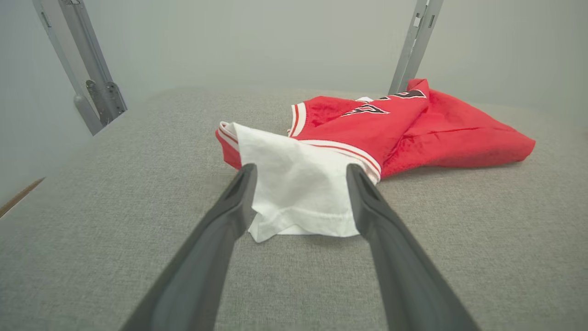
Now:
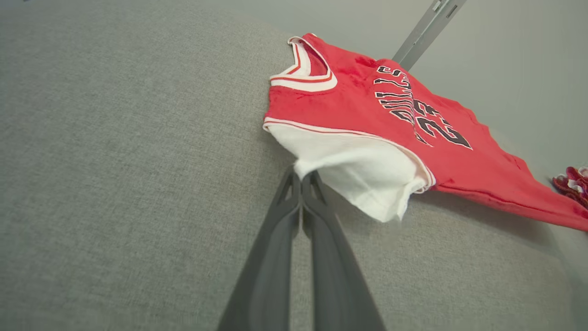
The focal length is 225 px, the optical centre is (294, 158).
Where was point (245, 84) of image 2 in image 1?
hidden
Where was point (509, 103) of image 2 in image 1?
[525, 78]
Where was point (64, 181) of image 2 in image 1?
[174, 243]
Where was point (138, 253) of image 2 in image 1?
[237, 283]
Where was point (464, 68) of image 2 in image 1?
[465, 63]
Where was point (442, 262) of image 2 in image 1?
[499, 240]
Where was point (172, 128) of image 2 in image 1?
hidden
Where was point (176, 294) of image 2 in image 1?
[274, 310]
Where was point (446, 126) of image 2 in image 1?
hidden
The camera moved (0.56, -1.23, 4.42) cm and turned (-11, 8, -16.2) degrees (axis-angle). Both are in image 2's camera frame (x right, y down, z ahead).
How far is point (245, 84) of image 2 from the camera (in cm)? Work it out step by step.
Match in image 1: hidden, so can't triangulate
Depth ≈ 23.9 cm
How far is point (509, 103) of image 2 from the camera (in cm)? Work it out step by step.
Match in image 1: (525, 78)
Lens distortion: too large to triangulate
Depth ≈ 77.5 cm
